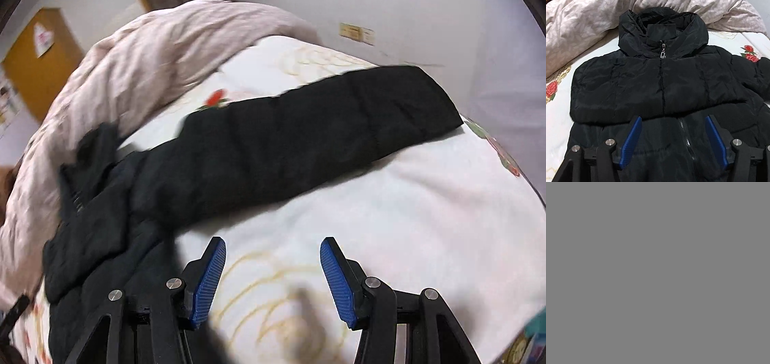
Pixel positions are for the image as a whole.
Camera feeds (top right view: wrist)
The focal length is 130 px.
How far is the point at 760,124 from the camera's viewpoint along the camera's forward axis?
0.20 m

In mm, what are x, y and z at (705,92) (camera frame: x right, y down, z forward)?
(96, 5, 240)

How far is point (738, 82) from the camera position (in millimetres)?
269

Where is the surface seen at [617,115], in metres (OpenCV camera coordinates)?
(-0.075, 0.045, 0.217)

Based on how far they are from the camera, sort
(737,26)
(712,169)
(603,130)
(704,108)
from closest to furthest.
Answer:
(712,169) → (603,130) → (704,108) → (737,26)

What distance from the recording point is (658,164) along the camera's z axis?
7.07 inches

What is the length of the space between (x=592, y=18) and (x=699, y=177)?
0.50m

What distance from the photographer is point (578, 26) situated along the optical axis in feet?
1.00

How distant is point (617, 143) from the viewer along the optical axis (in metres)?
0.08

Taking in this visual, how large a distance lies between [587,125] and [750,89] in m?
0.39

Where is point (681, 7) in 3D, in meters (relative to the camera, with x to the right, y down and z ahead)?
(0.085, -0.330, 0.408)

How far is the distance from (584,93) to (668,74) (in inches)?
7.17

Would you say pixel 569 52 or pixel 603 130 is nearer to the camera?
pixel 603 130

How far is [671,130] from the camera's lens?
8.62 inches

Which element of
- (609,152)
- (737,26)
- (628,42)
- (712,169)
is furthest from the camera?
(737,26)

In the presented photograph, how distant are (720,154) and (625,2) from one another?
1.712ft

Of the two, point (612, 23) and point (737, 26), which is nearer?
point (612, 23)

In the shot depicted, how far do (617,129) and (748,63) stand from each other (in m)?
0.40

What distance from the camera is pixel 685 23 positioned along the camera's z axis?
15.11 inches

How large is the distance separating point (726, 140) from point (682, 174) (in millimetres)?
142

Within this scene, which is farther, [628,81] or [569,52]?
[569,52]

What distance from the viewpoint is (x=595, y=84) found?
0.24m

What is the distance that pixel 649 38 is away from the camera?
32.8 cm
